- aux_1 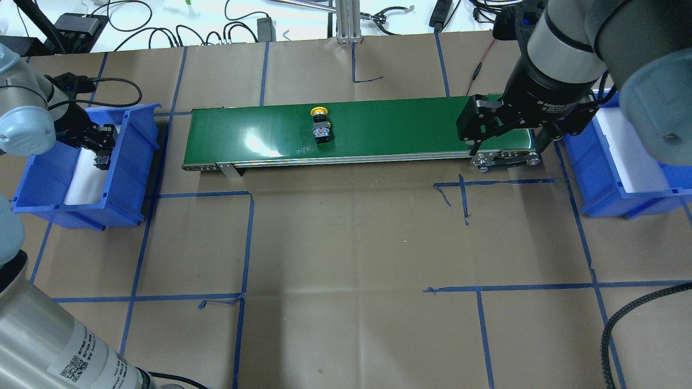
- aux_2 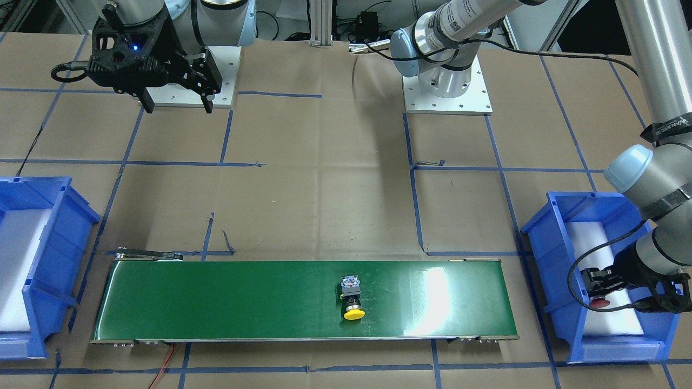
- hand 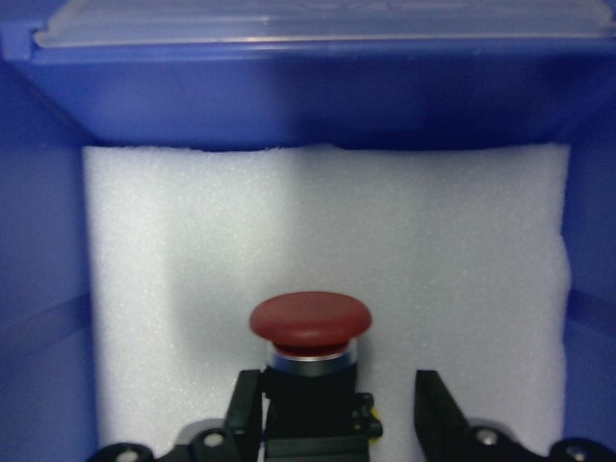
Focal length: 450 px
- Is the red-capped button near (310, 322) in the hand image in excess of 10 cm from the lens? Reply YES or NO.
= YES
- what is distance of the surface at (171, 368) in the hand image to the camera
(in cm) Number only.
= 20
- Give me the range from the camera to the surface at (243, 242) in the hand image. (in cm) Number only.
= 19
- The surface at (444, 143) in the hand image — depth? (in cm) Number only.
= 18
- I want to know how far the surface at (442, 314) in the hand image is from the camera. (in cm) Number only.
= 19
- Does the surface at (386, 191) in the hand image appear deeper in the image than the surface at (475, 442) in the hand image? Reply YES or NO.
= YES
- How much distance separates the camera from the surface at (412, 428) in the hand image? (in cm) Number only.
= 20
